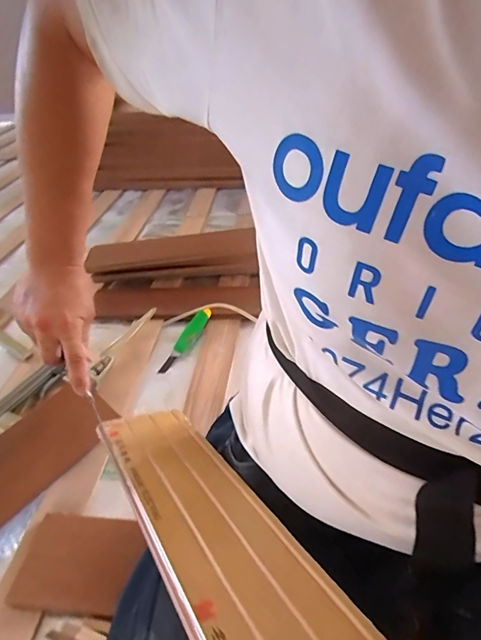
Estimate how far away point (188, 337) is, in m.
0.965
